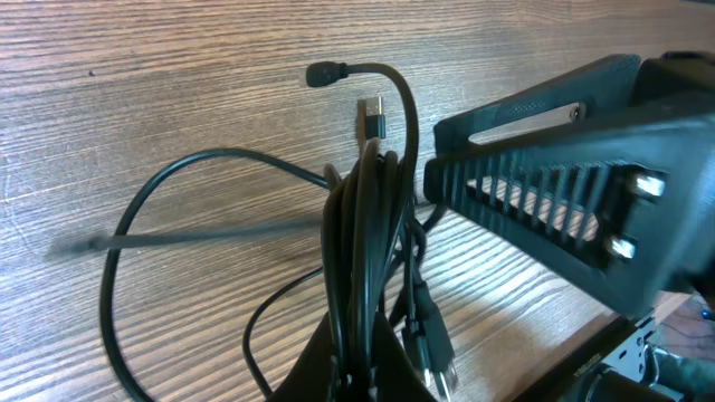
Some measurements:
Input: Which is closest to the camera between the spot at column 242, row 249 and the spot at column 408, row 364?
Output: spot at column 408, row 364
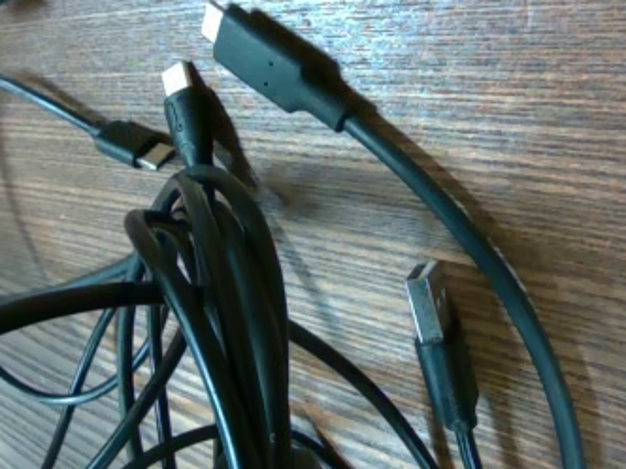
Input: Which is closest to the camera between the spot at column 270, row 29 and the spot at column 555, row 217?
Output: spot at column 555, row 217
